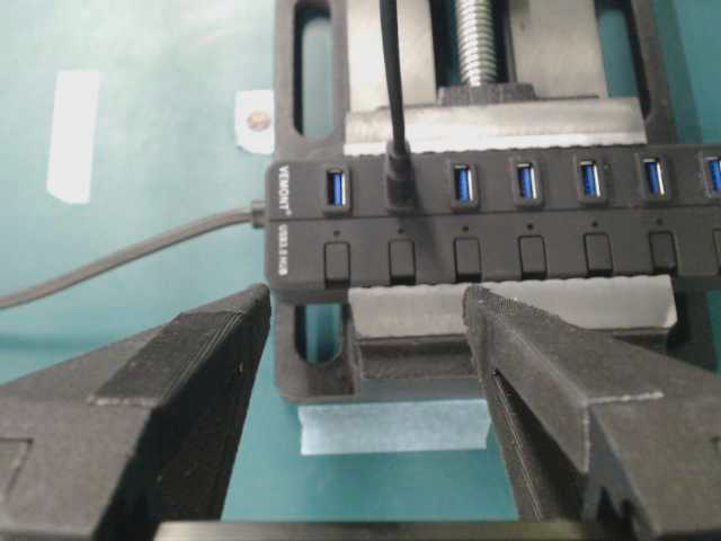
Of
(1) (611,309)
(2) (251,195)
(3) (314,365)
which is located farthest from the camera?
(2) (251,195)

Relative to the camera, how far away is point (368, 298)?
230mm

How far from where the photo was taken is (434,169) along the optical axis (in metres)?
0.242

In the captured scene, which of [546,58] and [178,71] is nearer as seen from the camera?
[546,58]

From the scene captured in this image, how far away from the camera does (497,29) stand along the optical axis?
30.5 centimetres

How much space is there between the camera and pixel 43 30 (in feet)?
1.083

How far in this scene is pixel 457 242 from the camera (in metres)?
0.234

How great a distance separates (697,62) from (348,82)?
0.504ft

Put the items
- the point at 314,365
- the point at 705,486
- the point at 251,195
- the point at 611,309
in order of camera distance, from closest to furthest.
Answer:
the point at 705,486, the point at 611,309, the point at 314,365, the point at 251,195

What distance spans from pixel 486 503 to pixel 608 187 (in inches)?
4.70

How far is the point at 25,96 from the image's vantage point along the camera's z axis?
32.1 cm

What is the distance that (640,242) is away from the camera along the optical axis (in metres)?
0.233

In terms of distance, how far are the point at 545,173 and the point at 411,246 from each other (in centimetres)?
5.1

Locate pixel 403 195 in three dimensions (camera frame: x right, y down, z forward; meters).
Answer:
(0.015, -0.027, 0.231)

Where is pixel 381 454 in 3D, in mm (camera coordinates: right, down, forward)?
(9, 65, 271)

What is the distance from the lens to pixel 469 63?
26.8cm

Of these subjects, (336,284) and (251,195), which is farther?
(251,195)

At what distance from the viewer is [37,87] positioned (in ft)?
1.055

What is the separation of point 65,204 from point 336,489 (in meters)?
0.161

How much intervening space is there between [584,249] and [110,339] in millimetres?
181

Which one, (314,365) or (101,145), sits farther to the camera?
(101,145)

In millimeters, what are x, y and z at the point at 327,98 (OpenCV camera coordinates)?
(-13, -78, 316)

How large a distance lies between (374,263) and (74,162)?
154 millimetres
